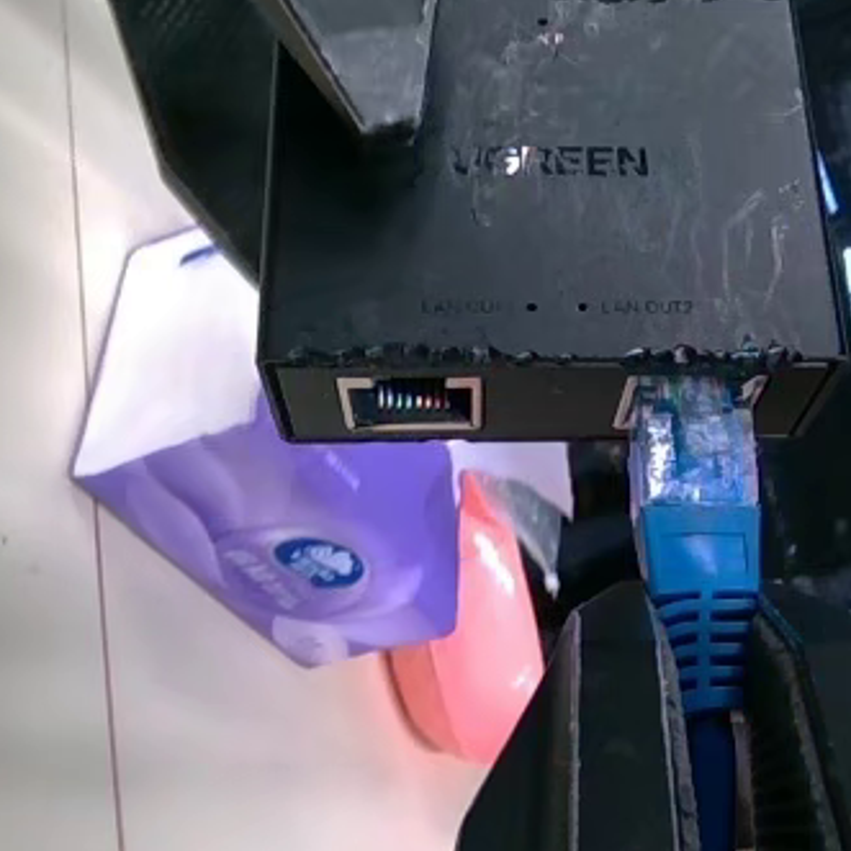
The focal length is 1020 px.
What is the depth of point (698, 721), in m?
0.091
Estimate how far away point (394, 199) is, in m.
0.109
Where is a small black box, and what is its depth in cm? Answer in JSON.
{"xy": [597, 217], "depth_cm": 11.0}
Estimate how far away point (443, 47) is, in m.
0.115
